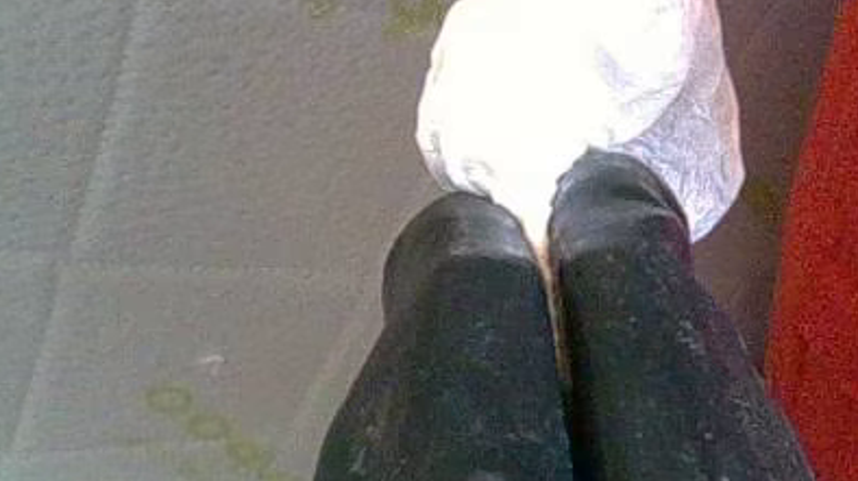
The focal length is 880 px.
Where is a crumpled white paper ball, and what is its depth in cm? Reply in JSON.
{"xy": [582, 77], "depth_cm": 9.8}
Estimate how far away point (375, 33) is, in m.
0.245
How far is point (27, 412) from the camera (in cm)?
30.6
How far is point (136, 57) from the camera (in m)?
0.228
